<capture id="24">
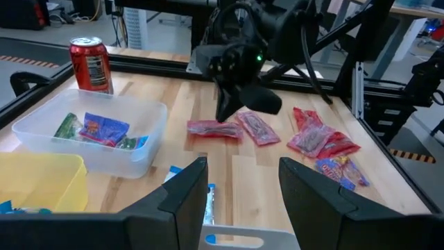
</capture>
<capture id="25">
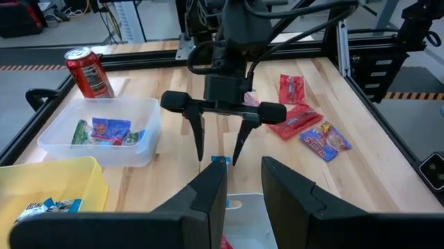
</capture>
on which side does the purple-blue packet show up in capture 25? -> left
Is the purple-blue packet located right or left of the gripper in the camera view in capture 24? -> left
